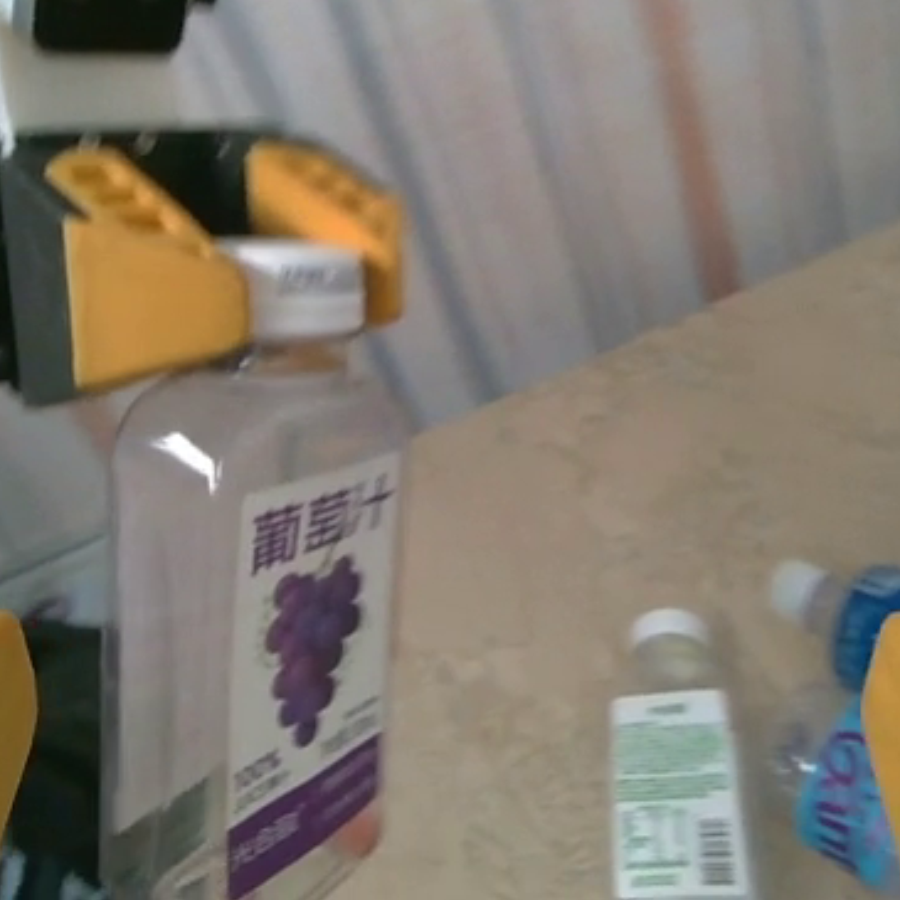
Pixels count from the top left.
If this photo were printed as a transparency, would the purple grape label @ (262,637) appear on the right or left when viewed face-down? right
If a zoomed-in crop is centered on the purple grape label @ (262,637) and I want it on the white-capped bottle @ (674,770) instead, which way do I slide the crop, right or left? right
Suppose both were swapped for identical balls at the same spots. Which ball would appear tinier, the purple grape label @ (262,637) or the white-capped bottle @ (674,770)? the white-capped bottle
In the unaltered camera image, is the white-capped bottle @ (674,770) to the right or left of the gripper? right
Dragging both straight at the camera, does the white-capped bottle @ (674,770) reach it before the purple grape label @ (262,637)? no
